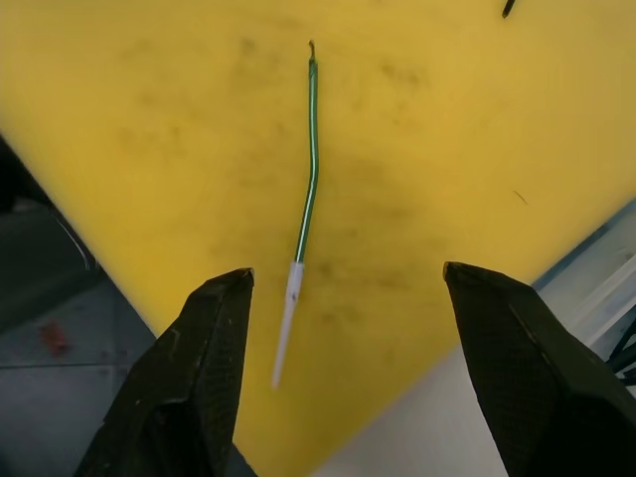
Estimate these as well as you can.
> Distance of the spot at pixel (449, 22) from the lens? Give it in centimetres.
15.9 cm
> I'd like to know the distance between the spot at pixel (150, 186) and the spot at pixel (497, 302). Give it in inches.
5.0 in
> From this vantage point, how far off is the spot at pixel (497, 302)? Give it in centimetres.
7.7 cm
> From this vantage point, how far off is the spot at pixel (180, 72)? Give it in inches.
5.9 in
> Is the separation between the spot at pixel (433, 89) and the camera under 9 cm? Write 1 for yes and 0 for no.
0
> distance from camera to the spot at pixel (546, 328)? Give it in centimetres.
6.7 cm
